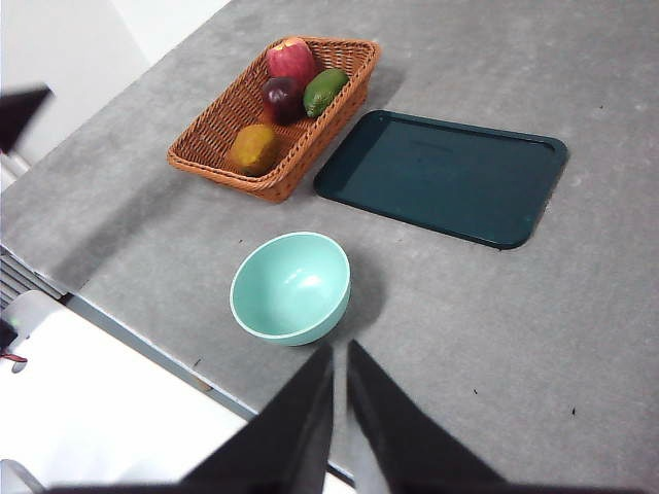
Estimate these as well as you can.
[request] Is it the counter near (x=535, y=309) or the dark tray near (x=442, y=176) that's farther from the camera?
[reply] My answer is the dark tray.
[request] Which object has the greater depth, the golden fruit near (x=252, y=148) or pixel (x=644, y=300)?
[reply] The golden fruit near (x=252, y=148) is the farther one.
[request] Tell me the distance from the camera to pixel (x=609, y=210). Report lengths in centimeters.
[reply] Around 46.6 cm.
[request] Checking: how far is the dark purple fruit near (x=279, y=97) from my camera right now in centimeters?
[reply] Depth: 63.1 cm.
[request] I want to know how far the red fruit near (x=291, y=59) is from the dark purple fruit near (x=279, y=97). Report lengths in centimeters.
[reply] Around 7.2 cm, point to point.
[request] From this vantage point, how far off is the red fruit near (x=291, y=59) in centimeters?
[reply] I'd say 66.1 cm.
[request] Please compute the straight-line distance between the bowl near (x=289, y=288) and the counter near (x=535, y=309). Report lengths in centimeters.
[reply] The distance is about 24.0 cm.
